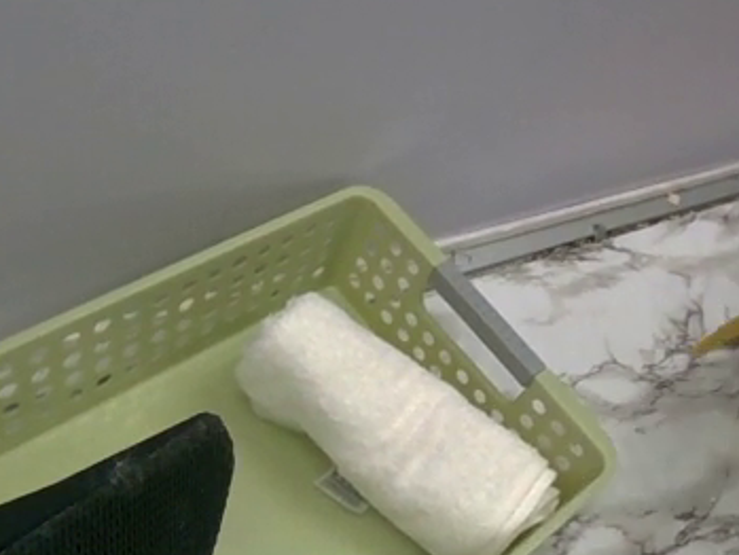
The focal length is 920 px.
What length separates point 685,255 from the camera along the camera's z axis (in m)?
0.664

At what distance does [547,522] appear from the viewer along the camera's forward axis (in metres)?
0.413

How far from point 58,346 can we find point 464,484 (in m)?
0.193

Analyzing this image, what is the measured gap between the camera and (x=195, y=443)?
0.139 meters

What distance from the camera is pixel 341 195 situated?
19.77 inches

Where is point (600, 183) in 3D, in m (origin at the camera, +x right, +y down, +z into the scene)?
(0.171, -0.070, 0.666)

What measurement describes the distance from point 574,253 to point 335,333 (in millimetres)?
244

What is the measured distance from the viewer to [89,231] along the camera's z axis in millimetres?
455

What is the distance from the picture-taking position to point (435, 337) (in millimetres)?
512

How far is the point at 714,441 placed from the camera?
22.44 inches

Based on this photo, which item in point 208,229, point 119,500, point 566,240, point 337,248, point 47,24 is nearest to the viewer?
point 119,500

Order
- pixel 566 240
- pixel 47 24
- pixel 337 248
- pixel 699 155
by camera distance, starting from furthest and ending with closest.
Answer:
1. pixel 699 155
2. pixel 566 240
3. pixel 337 248
4. pixel 47 24

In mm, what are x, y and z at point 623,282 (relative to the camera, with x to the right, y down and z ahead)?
(180, 3, 632)

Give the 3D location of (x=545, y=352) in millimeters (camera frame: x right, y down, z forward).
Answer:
(113, 48, 580)

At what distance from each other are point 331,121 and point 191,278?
0.101 metres

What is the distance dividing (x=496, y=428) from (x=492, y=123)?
18.2 cm

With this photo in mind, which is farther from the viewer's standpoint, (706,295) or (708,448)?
(706,295)

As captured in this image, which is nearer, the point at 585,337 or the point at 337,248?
the point at 337,248

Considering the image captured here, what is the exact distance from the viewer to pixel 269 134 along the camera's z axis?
17.84 inches

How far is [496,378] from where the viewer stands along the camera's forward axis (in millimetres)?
511

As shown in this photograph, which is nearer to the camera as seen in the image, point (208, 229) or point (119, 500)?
point (119, 500)

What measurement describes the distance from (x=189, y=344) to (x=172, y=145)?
12.1 centimetres

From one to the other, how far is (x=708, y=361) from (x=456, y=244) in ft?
0.634
